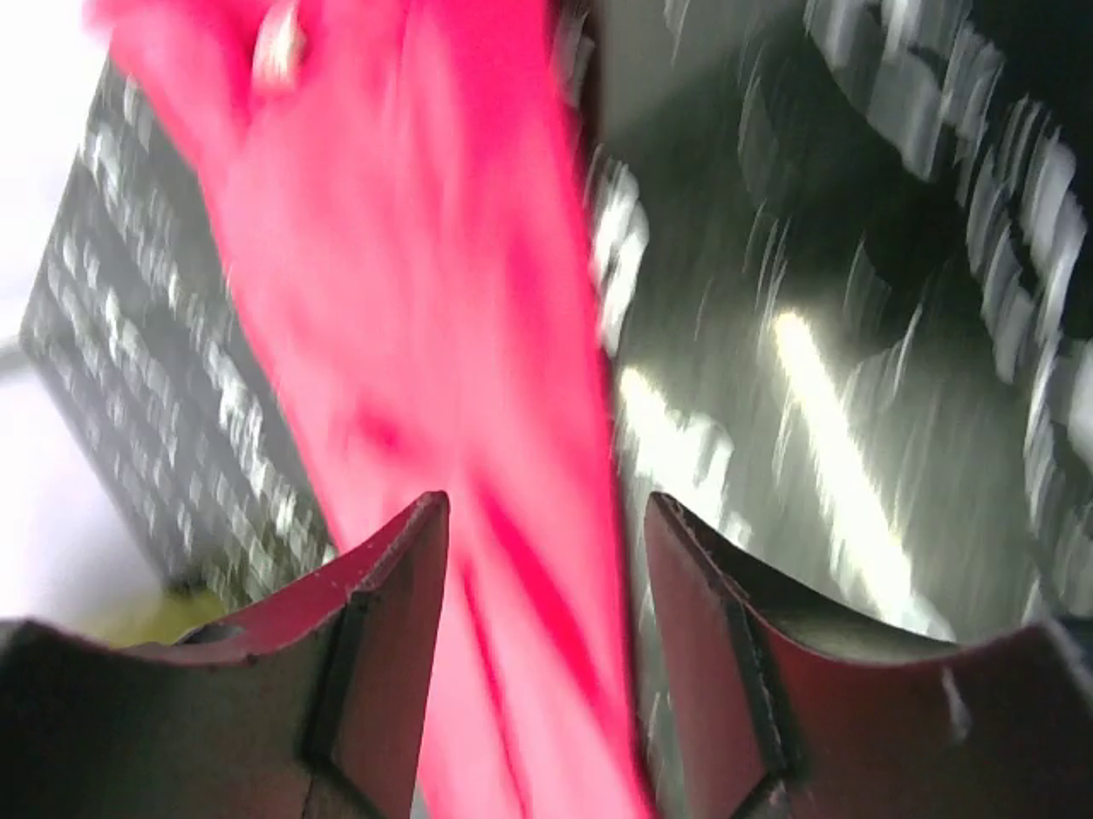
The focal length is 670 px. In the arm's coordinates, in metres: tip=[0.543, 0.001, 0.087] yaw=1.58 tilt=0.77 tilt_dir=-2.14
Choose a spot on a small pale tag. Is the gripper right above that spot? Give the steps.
Small pale tag: at (277, 48)
Going straight down, the gripper lands at: (709, 388)
Gap right in the picture ~ -0.183 m
Gap up in the picture ~ 0.095 m
Picture right, in the arm's axes = (cos(yaw), sin(yaw)) = (cos(1.58), sin(1.58)) = (-0.009, 1.000)
Picture up, in the arm's axes = (-sin(yaw), cos(yaw)) = (-1.000, -0.009)
Move = gap right * picture right + gap up * picture up = -0.183 * (-0.009, 1.000) + 0.095 * (-1.000, -0.009) = (-0.093, -0.184) m
Target = tip + move = (0.543, 0.001) + (-0.093, -0.184) = (0.450, -0.183) m
Distance to move = sqrt((-0.093)**2 + (-0.184)**2) = 0.206 m
Lined up (within 0.02 m)? 0.206 >= 0.02, so no
